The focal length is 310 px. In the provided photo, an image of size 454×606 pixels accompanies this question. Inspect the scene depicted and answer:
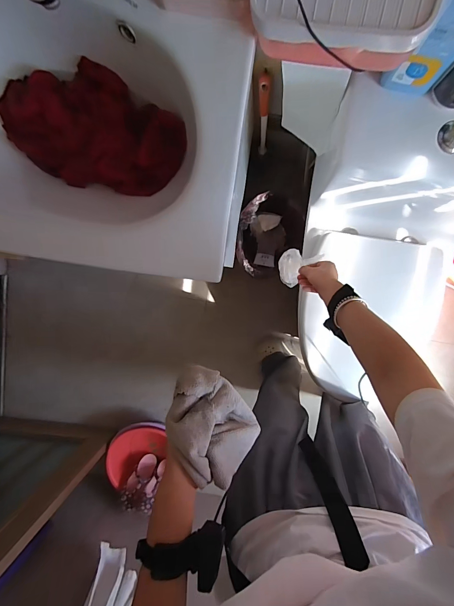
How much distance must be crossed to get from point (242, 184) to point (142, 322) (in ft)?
3.18

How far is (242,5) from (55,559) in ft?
5.16

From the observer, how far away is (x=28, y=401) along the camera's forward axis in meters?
1.52

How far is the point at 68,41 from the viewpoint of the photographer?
1.937 feet

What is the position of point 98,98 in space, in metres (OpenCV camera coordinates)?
(-0.227, -0.361, 0.603)

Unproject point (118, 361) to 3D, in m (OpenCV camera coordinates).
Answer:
(-0.577, 0.321, 1.685)

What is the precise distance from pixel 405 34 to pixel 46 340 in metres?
1.62

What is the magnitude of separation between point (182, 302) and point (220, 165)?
90.7 cm

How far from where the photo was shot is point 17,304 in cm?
140.1

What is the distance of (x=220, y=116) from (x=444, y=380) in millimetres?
1331

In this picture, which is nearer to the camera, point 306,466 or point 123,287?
point 306,466

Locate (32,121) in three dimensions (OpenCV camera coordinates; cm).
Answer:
(-34.2, -31.7, 60.3)

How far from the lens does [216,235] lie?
0.49m

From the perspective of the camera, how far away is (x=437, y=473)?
0.739ft

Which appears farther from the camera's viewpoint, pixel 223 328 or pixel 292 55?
pixel 223 328

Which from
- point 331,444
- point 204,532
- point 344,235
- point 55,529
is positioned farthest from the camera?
point 55,529

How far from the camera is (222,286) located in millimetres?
1289

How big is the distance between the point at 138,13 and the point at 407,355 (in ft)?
1.93

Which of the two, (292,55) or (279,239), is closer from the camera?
(292,55)

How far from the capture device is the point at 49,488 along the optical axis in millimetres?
1002

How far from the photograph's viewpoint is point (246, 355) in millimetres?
1363

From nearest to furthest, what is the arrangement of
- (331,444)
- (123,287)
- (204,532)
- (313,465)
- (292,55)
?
(204,532), (292,55), (313,465), (331,444), (123,287)

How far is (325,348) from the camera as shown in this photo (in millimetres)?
843
